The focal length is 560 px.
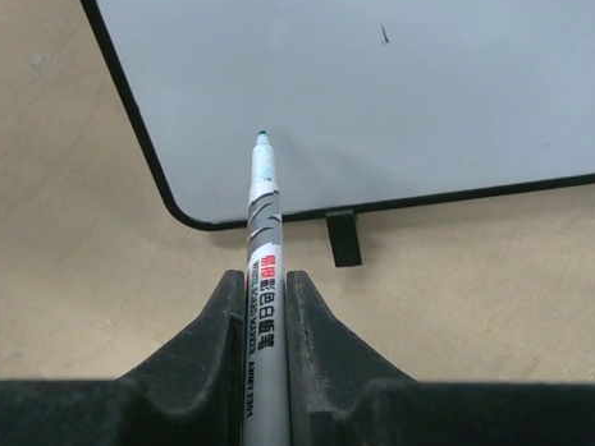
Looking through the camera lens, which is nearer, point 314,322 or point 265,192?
point 314,322

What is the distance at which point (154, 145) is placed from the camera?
0.787 feet

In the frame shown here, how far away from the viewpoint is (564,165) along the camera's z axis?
0.803 feet

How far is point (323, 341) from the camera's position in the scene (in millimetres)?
94

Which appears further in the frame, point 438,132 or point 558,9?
point 438,132

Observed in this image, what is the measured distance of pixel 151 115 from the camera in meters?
0.231

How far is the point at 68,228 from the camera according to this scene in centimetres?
30.8

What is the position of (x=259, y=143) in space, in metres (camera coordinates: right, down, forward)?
(-0.014, -0.028, 0.193)

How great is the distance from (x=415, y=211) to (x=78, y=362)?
0.638ft

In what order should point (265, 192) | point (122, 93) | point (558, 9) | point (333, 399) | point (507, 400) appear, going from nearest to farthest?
point (507, 400) → point (333, 399) → point (265, 192) → point (558, 9) → point (122, 93)

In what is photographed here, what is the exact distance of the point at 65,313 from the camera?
0.298m

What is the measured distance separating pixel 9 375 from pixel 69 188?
4.24 inches

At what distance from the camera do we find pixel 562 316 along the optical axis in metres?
0.268

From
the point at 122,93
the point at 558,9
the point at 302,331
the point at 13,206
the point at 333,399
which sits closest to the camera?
the point at 333,399

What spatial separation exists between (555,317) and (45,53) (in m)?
0.321

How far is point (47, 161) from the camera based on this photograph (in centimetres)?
31.7

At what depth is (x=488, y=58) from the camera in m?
0.214

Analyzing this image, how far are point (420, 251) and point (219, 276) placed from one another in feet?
0.342

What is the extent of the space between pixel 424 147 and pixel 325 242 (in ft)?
0.249

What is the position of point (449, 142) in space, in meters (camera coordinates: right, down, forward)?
(0.064, -0.034, 0.237)

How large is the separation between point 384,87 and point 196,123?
79mm

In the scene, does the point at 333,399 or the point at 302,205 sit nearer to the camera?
the point at 333,399

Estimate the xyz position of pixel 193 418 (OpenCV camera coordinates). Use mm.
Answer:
(-9, 17, 49)
